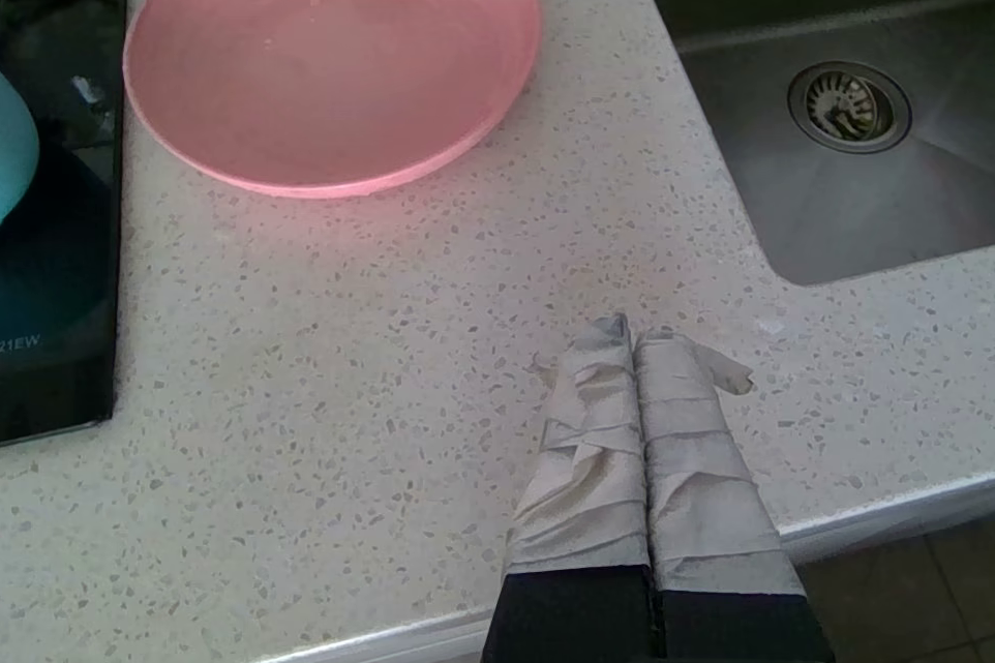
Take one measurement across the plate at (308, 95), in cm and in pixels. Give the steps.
Actual span ≈ 17.7 cm
Edge pixels: (127, 95), (518, 95)
Span in pixels = 518 − 127 = 391 px
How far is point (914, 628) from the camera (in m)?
1.02
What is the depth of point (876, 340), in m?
0.30
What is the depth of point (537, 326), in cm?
29.5
